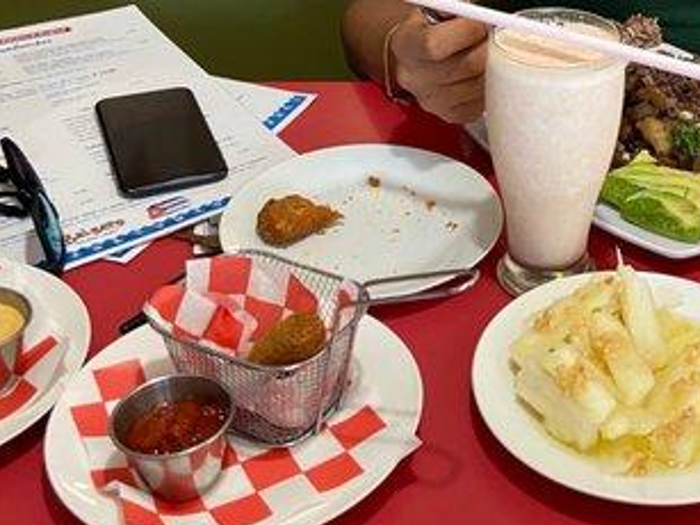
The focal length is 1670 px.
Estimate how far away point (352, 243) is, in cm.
98.4
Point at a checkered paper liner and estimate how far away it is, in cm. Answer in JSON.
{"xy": [240, 473], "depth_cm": 81.3}
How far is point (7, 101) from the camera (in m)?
1.107
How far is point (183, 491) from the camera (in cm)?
78.8
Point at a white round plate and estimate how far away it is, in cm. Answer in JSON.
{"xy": [370, 386], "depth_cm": 86.1}
